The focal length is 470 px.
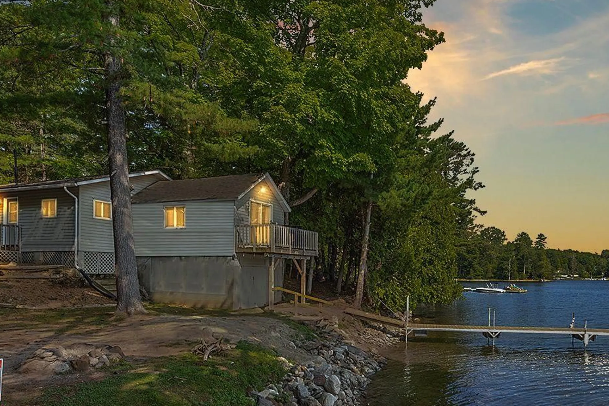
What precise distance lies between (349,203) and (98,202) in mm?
15676

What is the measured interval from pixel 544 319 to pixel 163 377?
4577cm

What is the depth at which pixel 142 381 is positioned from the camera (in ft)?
32.5

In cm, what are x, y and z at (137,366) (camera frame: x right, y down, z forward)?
(-376, 382, 1108)

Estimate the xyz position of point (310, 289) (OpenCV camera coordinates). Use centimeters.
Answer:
(65, 653, 3491)

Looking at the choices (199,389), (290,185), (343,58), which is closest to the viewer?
(199,389)

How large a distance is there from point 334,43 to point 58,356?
20.6m

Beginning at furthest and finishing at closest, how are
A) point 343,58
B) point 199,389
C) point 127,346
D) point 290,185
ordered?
point 290,185, point 343,58, point 127,346, point 199,389

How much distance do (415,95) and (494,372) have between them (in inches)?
713

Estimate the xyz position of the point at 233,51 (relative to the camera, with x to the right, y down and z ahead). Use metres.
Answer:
(-3.30, -7.38, 26.14)

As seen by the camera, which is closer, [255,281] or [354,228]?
[255,281]

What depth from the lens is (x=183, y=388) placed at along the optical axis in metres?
9.96

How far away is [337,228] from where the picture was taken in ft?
114

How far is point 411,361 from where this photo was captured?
22714 mm

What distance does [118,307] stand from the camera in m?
18.4

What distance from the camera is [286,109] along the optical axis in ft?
84.1

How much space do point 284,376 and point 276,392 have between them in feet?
5.27

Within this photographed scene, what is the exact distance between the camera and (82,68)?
17.1 metres

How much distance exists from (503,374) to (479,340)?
10745 mm

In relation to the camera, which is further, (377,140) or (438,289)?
(438,289)

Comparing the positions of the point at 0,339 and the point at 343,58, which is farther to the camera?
the point at 343,58

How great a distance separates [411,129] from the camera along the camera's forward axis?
32.8m

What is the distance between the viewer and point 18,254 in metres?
27.6
